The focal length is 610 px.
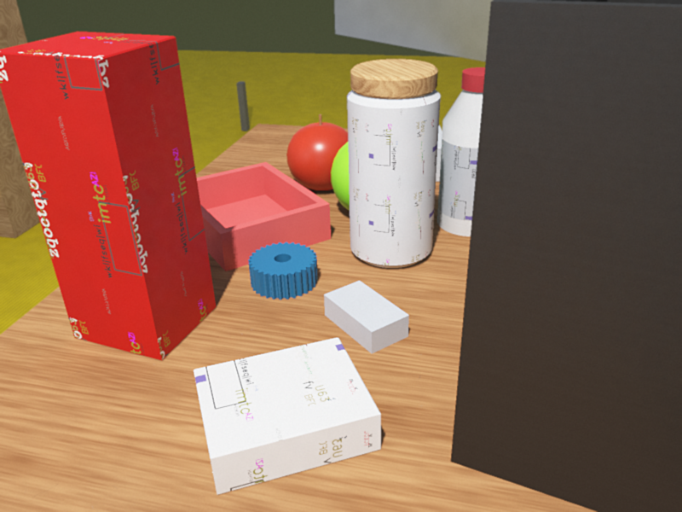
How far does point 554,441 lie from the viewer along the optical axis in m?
0.279

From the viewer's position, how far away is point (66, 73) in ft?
1.022

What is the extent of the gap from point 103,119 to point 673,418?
0.983 ft

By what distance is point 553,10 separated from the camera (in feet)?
0.655

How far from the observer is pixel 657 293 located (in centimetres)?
22.7

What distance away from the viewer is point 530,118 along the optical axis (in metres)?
0.218

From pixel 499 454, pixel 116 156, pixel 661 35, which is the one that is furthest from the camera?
pixel 116 156

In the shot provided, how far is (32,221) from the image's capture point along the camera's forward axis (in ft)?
7.377

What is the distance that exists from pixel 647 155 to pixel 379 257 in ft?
0.928

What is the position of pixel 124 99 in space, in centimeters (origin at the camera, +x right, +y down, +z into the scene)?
(-11.4, -8.2, 32.2)

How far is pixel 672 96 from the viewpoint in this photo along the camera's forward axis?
19.6 cm

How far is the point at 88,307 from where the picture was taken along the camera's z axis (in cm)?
39.4

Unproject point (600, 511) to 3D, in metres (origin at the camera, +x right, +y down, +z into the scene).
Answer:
(0.121, 0.119, 0.285)

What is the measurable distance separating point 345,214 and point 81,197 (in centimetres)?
27.4

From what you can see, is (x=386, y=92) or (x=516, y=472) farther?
(x=386, y=92)

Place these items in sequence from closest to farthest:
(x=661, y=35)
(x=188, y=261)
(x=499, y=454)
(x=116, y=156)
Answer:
(x=661, y=35), (x=499, y=454), (x=116, y=156), (x=188, y=261)

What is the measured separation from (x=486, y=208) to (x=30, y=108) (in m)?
0.252

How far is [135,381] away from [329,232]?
21.7 centimetres

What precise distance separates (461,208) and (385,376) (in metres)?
0.202

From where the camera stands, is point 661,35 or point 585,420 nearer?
point 661,35

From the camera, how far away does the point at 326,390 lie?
0.325 m

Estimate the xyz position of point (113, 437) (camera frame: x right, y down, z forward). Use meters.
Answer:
(-0.125, 0.099, 0.335)

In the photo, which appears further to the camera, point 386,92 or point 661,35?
point 386,92
